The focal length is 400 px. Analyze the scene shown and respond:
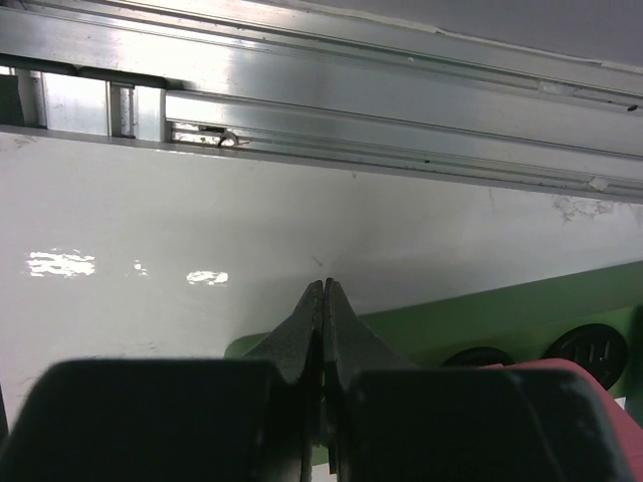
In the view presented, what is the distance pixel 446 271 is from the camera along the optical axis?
164 mm

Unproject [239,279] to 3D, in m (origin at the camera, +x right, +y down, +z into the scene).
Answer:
(-0.034, 0.014, 0.152)

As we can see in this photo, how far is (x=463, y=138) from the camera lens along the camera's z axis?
0.164 m

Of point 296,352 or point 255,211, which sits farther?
point 255,211

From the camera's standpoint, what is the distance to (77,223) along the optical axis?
13.6 centimetres

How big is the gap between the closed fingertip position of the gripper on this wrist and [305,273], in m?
0.011

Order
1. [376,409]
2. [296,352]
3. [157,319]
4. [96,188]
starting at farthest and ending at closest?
[157,319] > [96,188] > [296,352] > [376,409]

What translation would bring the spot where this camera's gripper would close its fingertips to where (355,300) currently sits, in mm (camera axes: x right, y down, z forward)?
(13, 5, 13)

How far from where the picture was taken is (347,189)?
0.146 m

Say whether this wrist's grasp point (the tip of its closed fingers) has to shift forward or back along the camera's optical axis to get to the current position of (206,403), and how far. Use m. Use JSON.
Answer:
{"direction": "back", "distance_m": 0.117}

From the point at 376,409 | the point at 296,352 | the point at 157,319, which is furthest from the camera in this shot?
the point at 157,319

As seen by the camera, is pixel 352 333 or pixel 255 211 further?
pixel 255 211

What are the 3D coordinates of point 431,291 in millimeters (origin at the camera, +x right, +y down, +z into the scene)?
(44, 21, 166)

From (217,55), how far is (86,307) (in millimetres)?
107

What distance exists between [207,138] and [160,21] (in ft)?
0.142

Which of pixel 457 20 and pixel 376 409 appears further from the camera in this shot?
pixel 457 20

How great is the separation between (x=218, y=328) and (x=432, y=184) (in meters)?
0.102

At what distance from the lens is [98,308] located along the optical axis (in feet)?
0.486

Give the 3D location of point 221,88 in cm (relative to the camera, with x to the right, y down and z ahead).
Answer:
(-4.0, -5.8, 14.9)

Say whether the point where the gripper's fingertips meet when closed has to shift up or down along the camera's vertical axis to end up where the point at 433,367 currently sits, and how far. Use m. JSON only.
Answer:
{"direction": "down", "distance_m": 0.026}

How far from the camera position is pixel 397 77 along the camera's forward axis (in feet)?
0.523

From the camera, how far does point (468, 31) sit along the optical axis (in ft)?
0.508

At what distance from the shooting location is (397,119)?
162mm

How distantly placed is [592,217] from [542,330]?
0.058 m

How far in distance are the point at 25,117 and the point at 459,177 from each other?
0.525 feet

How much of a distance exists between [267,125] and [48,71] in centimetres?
7.5

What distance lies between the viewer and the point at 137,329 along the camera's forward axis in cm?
15.3
